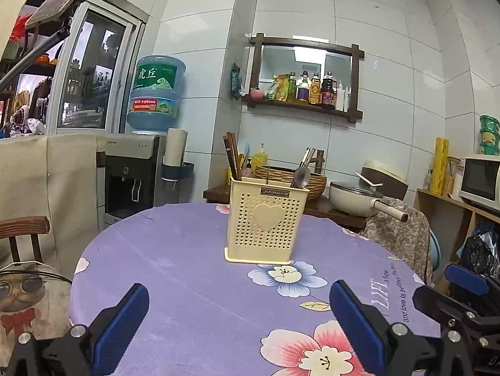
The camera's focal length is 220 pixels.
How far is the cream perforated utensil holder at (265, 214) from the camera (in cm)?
42.4
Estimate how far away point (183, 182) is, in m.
1.202
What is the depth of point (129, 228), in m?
0.504
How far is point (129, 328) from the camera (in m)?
0.083
